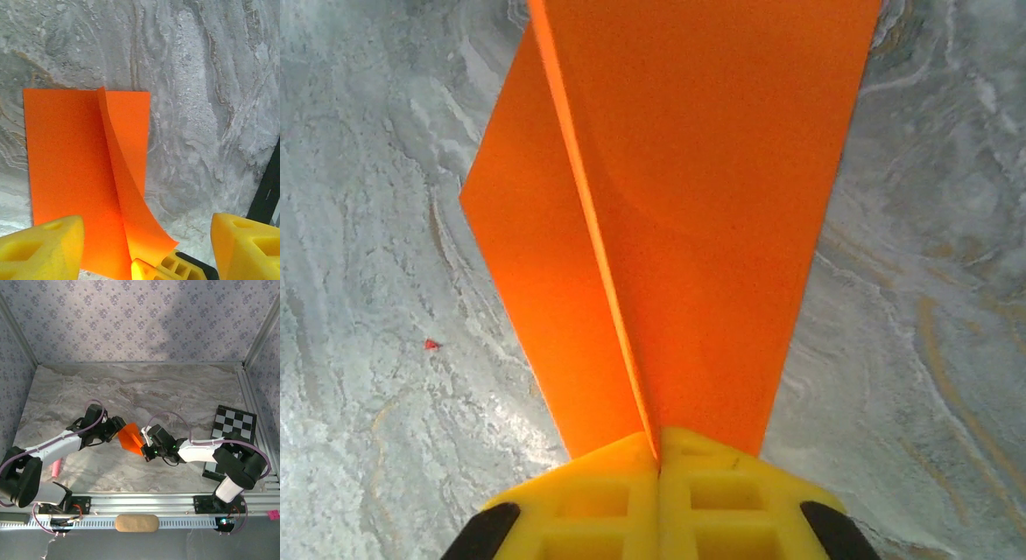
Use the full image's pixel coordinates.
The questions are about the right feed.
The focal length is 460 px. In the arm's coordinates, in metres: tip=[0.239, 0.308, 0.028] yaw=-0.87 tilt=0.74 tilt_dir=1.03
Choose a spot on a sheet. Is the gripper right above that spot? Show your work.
Sheet: at (712, 175)
Going straight down, the gripper lands at: (674, 447)
Offset right in the image ≈ 0.014 m
Offset up in the image ≈ 0.063 m
Image right, in the arm's axes = (cos(yaw), sin(yaw)) = (cos(-0.87), sin(-0.87)) = (0.645, -0.764)
Image up, in the arm's axes = (-sin(yaw), cos(yaw)) = (0.764, 0.645)
Move = offset right × image right + offset up × image up = 0.014 × (0.645, -0.764) + 0.063 × (0.764, 0.645) = (0.057, 0.030) m
Target = tip + move = (0.239, 0.308) + (0.057, 0.030) = (0.296, 0.338) m
Length of the move = √(0.057² + 0.030²) = 0.064 m
Lined up (within 0.02 m)? 0.064 ≥ 0.02, so no
